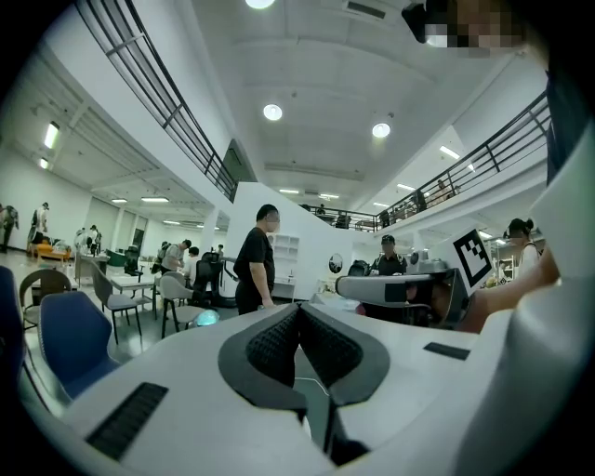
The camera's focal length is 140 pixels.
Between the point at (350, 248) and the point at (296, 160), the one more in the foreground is the point at (350, 248).
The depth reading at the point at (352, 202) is 9.26m.
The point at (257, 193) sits 4.75m from the camera.
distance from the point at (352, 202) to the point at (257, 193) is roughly 6.95m
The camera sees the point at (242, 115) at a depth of 3.65m.
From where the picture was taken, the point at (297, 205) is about 4.86m away.
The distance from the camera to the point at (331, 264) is 4.65m.
